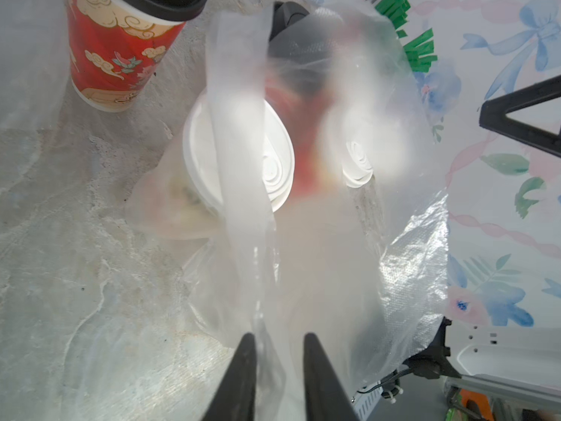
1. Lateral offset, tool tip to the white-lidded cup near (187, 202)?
2.7 in left
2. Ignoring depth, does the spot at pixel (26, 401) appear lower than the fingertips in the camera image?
yes
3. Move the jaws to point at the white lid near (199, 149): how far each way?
2.0 in left and 1.7 in up
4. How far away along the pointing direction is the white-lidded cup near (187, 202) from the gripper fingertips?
3.8 in
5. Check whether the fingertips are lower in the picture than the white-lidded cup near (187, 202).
yes
